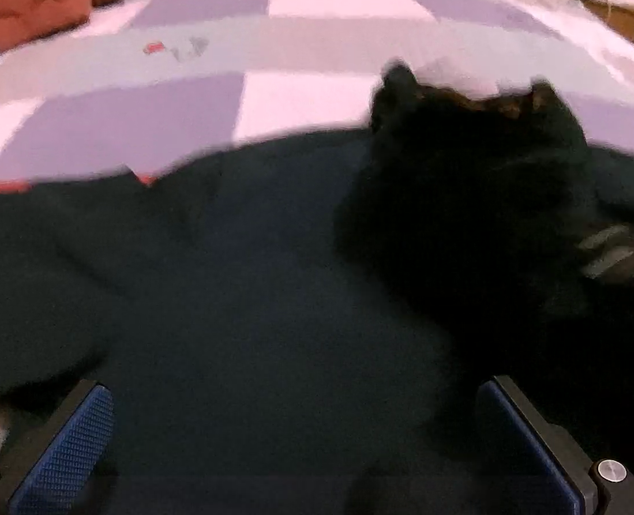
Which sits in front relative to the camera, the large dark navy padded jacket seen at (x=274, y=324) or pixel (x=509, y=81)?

large dark navy padded jacket seen at (x=274, y=324)

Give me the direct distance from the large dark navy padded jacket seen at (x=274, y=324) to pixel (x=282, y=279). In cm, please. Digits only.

2.7

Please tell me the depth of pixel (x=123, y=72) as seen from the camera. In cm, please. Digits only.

35.7

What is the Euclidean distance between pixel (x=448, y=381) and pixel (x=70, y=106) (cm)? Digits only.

43.3

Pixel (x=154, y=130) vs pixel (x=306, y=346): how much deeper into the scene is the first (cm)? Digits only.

11.6

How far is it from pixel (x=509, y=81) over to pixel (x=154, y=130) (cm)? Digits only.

39.2

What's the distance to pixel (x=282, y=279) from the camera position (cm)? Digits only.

19.7

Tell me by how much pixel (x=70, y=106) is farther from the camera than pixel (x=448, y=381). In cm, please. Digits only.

15.5

